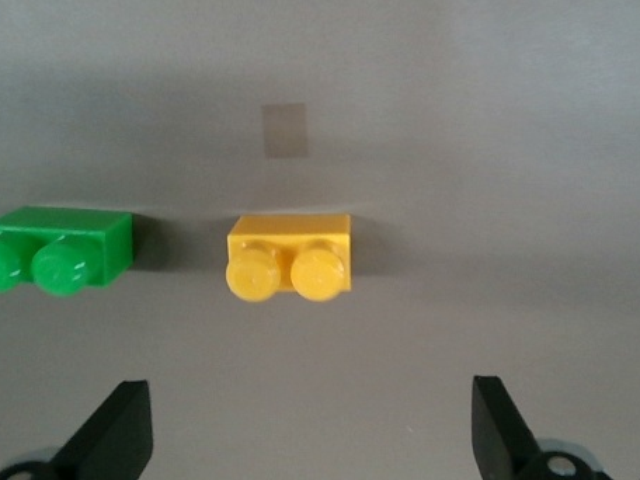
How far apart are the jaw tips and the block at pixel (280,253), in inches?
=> 4.7in
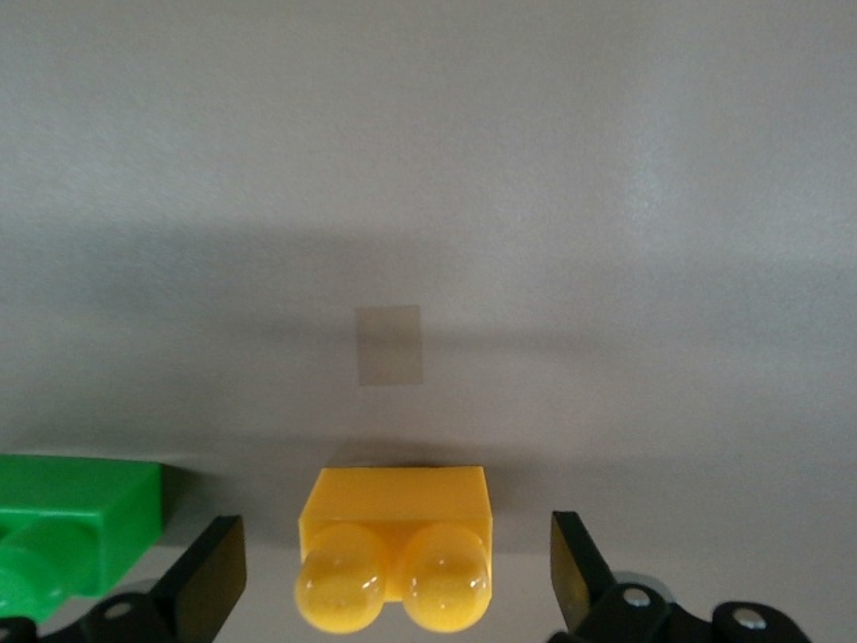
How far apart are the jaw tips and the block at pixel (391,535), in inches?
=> 0.3in
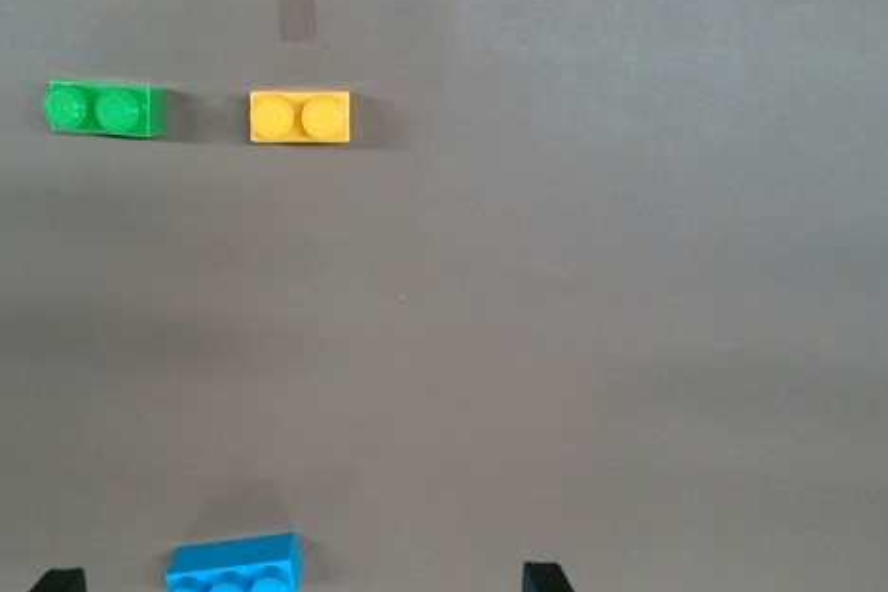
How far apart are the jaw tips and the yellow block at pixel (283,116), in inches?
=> 13.0in
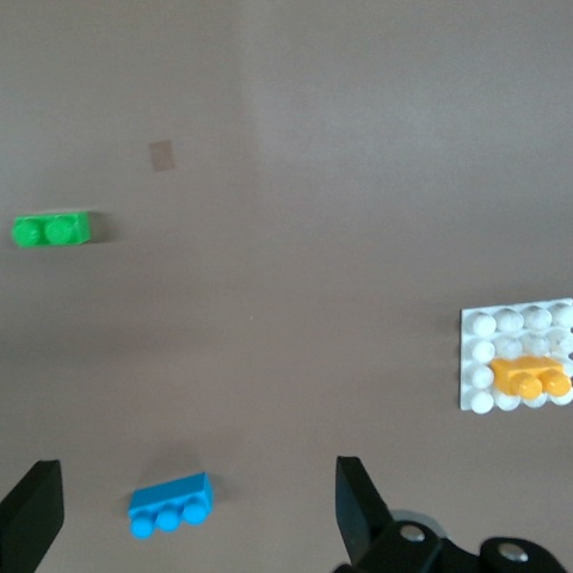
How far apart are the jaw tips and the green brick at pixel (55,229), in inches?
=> 13.7in
